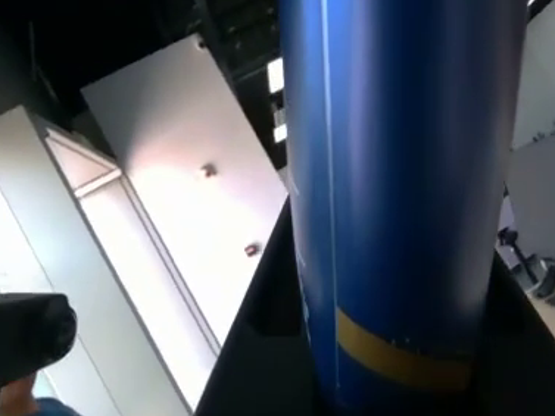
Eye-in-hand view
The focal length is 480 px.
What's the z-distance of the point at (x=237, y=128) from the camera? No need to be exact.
4.5 m.
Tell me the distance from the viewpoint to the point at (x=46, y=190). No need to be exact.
3.2 m.
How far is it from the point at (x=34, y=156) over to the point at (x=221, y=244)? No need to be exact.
1.6 m.
